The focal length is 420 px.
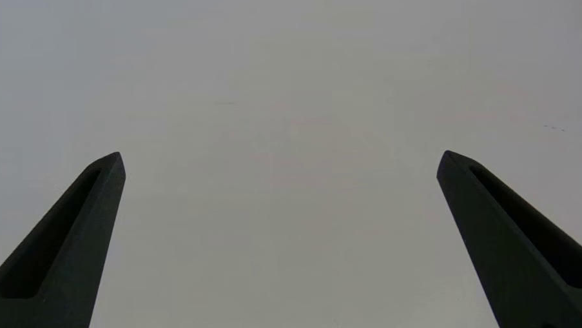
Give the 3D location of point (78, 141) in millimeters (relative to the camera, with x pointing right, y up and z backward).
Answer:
(-160, 17, -301)

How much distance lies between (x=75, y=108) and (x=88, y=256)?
284mm

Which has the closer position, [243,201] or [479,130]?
[243,201]

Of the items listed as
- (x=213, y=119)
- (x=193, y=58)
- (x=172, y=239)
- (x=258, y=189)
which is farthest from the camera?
(x=193, y=58)

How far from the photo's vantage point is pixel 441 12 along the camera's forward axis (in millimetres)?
546

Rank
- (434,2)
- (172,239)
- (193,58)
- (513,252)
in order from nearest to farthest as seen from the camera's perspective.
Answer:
(513,252) → (172,239) → (193,58) → (434,2)

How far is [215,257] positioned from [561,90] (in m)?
0.368

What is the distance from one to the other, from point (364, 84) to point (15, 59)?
337 mm

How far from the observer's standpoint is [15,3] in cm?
48.2

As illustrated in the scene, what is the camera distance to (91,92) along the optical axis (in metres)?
0.353

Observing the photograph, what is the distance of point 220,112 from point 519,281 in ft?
0.936

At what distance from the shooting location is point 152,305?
0.204m

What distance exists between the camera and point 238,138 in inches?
12.66

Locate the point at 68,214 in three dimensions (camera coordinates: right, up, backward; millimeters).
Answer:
(-52, -12, -93)

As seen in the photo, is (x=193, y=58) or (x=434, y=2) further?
(x=434, y=2)

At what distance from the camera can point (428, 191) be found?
0.291 metres

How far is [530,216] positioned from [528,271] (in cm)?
1.7

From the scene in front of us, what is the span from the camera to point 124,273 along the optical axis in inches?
8.57

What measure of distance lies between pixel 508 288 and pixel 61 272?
9.5cm

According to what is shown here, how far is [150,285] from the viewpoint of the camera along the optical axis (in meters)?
0.213

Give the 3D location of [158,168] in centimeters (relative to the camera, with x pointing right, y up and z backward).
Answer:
(-9.4, -0.3, -28.6)

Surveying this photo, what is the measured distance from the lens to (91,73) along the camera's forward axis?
0.375m
